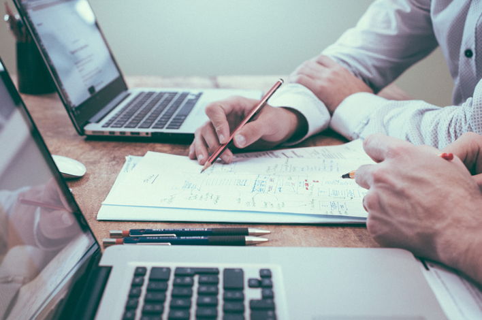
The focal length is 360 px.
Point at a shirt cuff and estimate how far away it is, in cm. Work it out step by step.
Pixel: (303, 107)
Endpoints: (281, 87), (324, 129)
Size in pixels = sqrt((324 - 281)**2 + (129 - 87)**2) = 60 px
Physical size ~ 8.0 cm
Depth = focal length * physical size / size in pixels = 360 * 8.0 / 60 = 48.0 cm
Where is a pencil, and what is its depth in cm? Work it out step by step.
Pixel: (442, 155)
Endpoints: (341, 177), (453, 155)
Size in pixels = sqrt((453 - 341)**2 + (177 - 155)**2) = 114 px
Physical size ~ 8.8 cm
Depth = focal length * physical size / size in pixels = 360 * 8.8 / 114 = 27.8 cm
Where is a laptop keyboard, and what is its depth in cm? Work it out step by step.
Pixel: (154, 110)
Endpoints: (102, 125), (200, 97)
Size in pixels = sqrt((200 - 102)**2 + (125 - 97)**2) = 102 px
Physical size ~ 14.4 cm
Depth = focal length * physical size / size in pixels = 360 * 14.4 / 102 = 50.8 cm
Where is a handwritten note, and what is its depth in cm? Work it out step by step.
Pixel: (250, 182)
Endpoints: (111, 190), (371, 162)
Size in pixels = sqrt((371 - 111)**2 + (190 - 162)**2) = 262 px
Physical size ~ 25.4 cm
Depth = focal length * physical size / size in pixels = 360 * 25.4 / 262 = 34.9 cm
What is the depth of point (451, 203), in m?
0.261
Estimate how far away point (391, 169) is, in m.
0.283
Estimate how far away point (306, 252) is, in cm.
25.9
